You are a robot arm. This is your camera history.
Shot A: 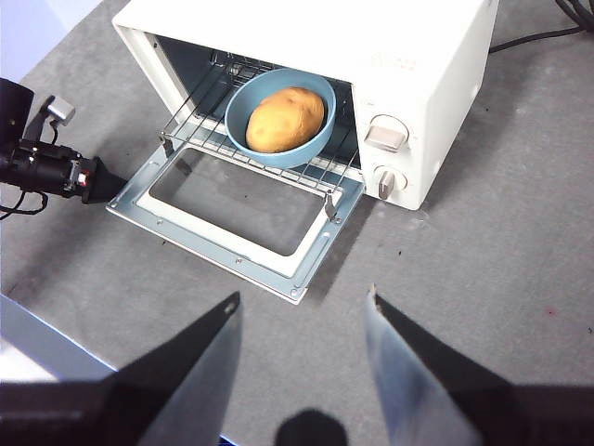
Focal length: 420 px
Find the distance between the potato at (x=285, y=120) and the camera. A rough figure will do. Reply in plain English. Roughly 42 centimeters.
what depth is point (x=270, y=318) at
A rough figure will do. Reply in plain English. Roughly 48 centimeters from the viewpoint.
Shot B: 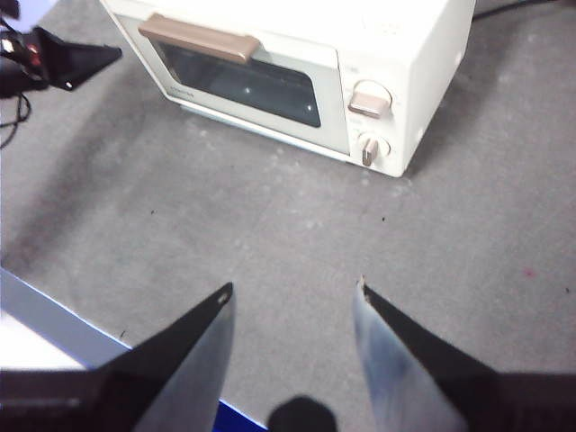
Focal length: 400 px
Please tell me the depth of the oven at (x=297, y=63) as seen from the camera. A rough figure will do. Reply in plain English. It's about 38 centimeters away.
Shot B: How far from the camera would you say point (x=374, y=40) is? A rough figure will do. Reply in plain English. Close to 33 centimeters.
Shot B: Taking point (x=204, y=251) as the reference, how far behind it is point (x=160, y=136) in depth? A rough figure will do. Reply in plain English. About 10 centimeters.
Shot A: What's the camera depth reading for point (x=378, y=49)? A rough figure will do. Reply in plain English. Roughly 36 centimeters from the viewpoint.
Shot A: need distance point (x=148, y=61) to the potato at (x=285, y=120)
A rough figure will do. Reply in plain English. Straight line: 21 centimeters.
